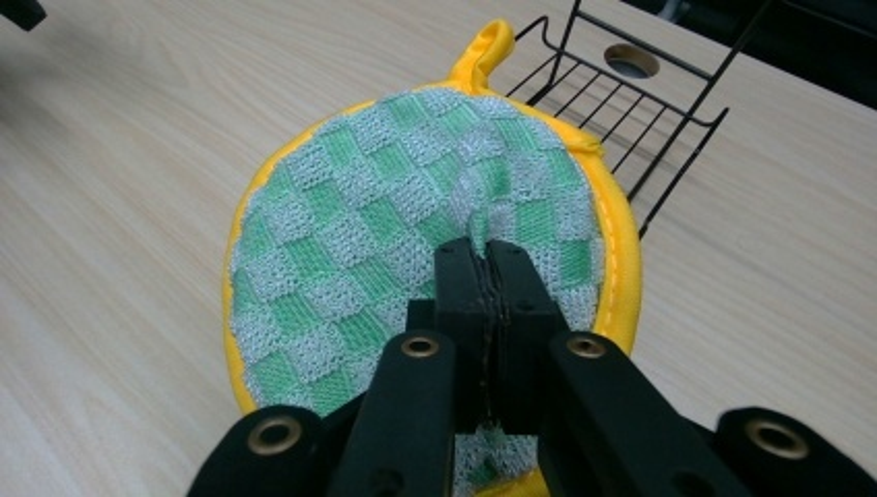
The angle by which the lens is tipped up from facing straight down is 32°.
